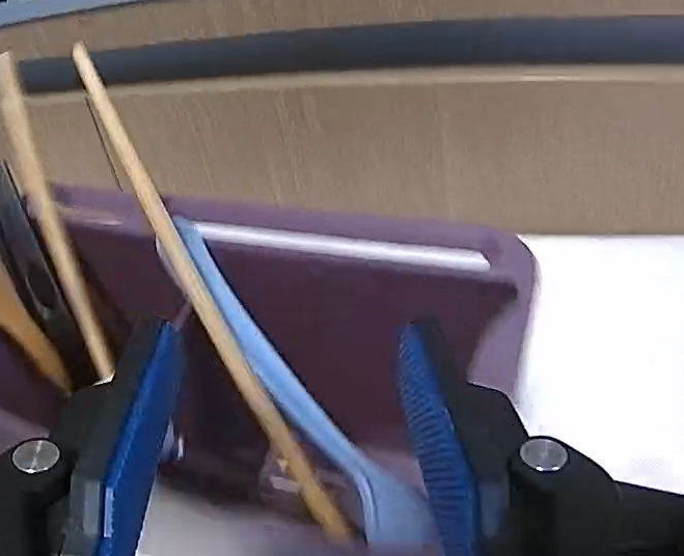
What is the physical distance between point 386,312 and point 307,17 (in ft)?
0.522

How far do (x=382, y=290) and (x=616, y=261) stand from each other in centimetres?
16.9

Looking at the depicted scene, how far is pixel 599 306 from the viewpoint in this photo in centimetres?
27.3

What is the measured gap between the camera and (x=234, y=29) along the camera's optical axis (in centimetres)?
28.0

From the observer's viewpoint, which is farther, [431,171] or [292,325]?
[431,171]

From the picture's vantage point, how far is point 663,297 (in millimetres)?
264

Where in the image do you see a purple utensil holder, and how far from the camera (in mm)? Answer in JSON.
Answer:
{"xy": [352, 292], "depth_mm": 176}

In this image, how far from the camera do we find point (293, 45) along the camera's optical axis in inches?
11.31

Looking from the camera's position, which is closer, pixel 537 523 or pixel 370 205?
pixel 537 523

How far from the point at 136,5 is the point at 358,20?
113 mm

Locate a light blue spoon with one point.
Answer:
[290, 376]

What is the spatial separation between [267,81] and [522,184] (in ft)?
0.445

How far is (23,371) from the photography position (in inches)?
8.60

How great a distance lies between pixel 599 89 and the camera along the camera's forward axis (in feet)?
0.850

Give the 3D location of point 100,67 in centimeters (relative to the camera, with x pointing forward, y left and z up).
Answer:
(32.3, 13.5, 11.5)

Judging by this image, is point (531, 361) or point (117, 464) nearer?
point (117, 464)

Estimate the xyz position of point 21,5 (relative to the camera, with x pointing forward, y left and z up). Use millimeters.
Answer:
(296, 177, 146)

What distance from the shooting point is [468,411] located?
0.094m

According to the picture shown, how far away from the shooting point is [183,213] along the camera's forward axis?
194 mm

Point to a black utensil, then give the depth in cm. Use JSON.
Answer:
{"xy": [25, 242], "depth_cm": 20.6}
